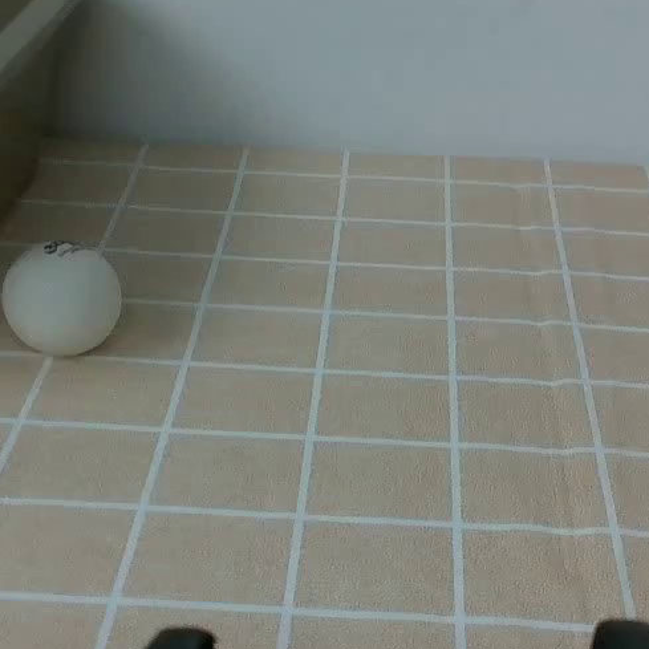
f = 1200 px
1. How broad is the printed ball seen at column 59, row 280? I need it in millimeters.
40 mm wide.
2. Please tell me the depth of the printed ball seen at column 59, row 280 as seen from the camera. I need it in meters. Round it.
The printed ball seen at column 59, row 280 sits about 0.41 m away.
